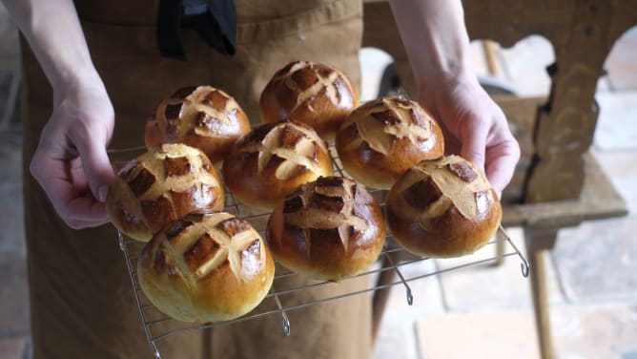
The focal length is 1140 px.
Estimate how far from the lens the golden brown bread roll at pixel (206, 268) is. In mm, please.
779
How wide is the golden brown bread roll at pixel (206, 268) from the gripper's point of view in mm?
93
